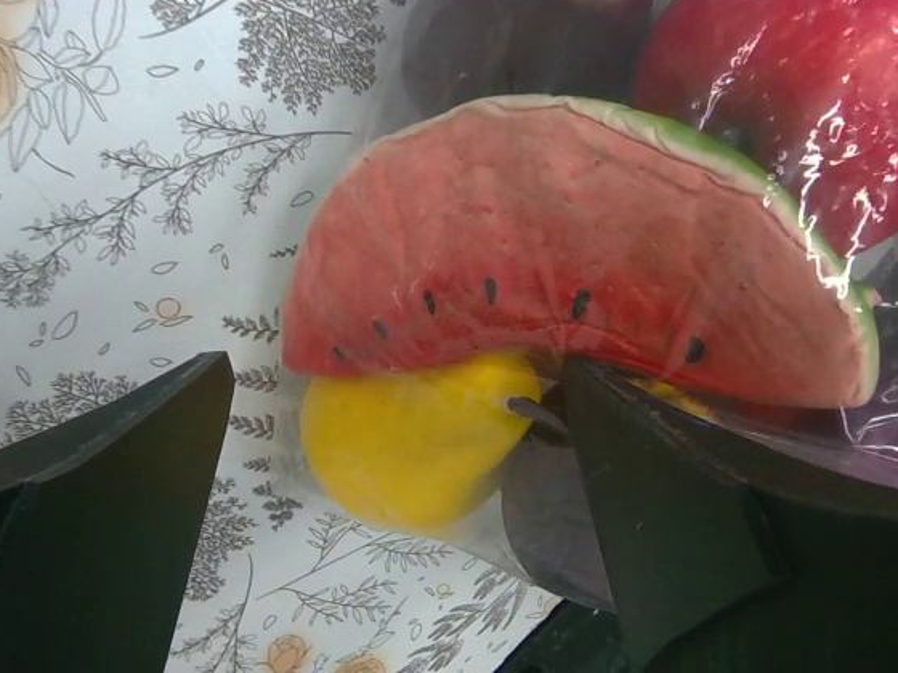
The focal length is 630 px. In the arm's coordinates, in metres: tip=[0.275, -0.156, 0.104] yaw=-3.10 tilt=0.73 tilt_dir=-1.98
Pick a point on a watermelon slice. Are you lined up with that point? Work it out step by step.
Watermelon slice: at (562, 225)
Going straight down, the gripper lands at: (383, 359)
Error right in the image ≈ 0.030 m
Error up in the image ≈ 0.035 m
Image right, in the arm's axes = (cos(yaw), sin(yaw)) = (cos(-3.10), sin(-3.10)) = (-0.999, -0.042)
Image up, in the arm's axes = (-sin(yaw), cos(yaw)) = (0.042, -0.999)
Move = error right × image right + error up × image up = 0.030 × (-0.999, -0.042) + 0.035 × (0.042, -0.999) = (-0.029, -0.036) m
Goal = tip + move = (0.275, -0.156) + (-0.029, -0.036) = (0.246, -0.192) m
Length of the move = √((-0.029)² + (-0.036)²) = 0.046 m
Lined up (within 0.02 m)? 0.046 ≥ 0.02, so no
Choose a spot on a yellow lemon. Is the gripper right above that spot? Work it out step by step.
Yellow lemon: at (408, 449)
Going straight down, the gripper lands at: (383, 359)
Error right in the image ≈ 0.007 m
Error up in the image ≈ -0.026 m
Image right, in the arm's axes = (cos(yaw), sin(yaw)) = (cos(-3.10), sin(-3.10)) = (-0.999, -0.042)
Image up, in the arm's axes = (-sin(yaw), cos(yaw)) = (0.042, -0.999)
Move = error right × image right + error up × image up = 0.007 × (-0.999, -0.042) + (-0.026) × (0.042, -0.999) = (-0.008, 0.026) m
Goal = tip + move = (0.275, -0.156) + (-0.008, 0.026) = (0.267, -0.130) m
Length of the move = √((-0.008)² + 0.026²) = 0.027 m
Lined up (within 0.02 m)? 0.027 ≥ 0.02, so no
